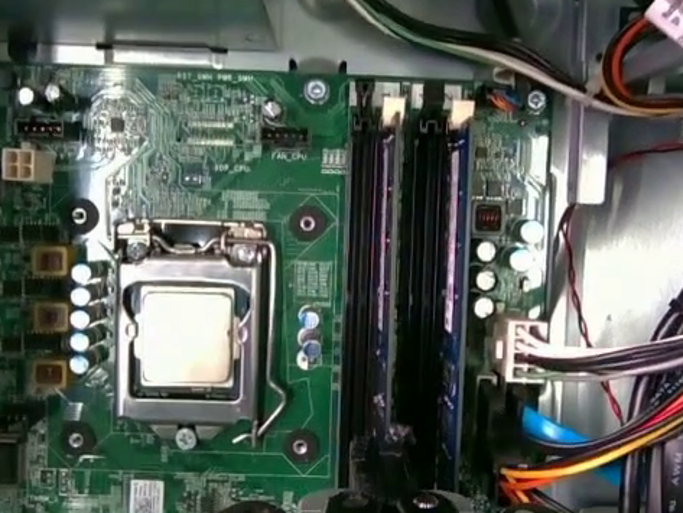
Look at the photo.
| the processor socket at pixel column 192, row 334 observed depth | 0.186 meters. |
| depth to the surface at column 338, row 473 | 0.192 meters. |
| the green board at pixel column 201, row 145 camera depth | 0.188 meters. |
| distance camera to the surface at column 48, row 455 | 0.194 meters. |
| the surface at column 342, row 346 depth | 0.190 meters. |
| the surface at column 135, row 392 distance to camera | 0.188 meters. |
